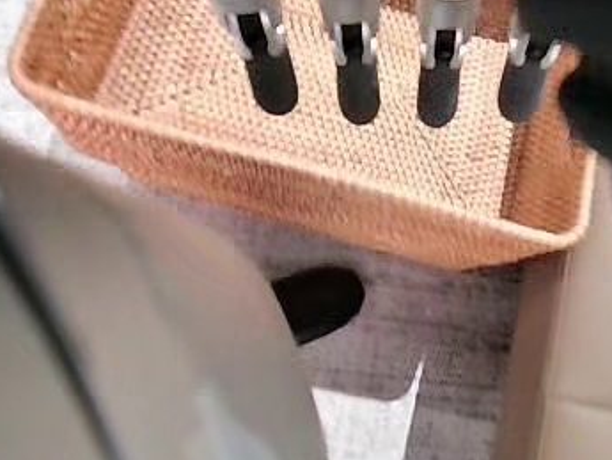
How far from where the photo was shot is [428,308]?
576 mm

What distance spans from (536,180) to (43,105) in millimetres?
374

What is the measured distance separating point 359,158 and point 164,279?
37.5 cm

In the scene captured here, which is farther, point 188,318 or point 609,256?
point 609,256

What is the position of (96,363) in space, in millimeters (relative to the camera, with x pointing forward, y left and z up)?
(135, 46, -31)

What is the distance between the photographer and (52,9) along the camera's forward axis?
400 mm

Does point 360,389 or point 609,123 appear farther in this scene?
point 360,389

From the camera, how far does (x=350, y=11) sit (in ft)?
0.496

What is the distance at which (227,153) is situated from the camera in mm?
376

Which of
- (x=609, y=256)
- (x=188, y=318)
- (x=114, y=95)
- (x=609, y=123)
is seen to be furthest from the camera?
(x=114, y=95)

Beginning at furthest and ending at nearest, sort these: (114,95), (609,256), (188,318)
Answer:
1. (114,95)
2. (609,256)
3. (188,318)

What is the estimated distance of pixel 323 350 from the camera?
0.560 m

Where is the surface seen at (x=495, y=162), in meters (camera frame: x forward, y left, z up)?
(0.535, -0.187, 0.068)

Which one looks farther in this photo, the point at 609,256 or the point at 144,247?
the point at 609,256

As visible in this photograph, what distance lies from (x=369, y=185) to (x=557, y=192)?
0.571 feet

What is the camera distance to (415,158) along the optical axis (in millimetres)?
533

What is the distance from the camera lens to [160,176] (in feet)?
1.536

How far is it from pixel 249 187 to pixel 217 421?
295mm

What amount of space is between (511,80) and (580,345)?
267 millimetres

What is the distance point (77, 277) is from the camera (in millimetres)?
143

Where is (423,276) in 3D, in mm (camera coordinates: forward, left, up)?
(585, -125, -49)

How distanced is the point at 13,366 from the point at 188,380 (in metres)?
0.044

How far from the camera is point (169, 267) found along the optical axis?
18.3 cm
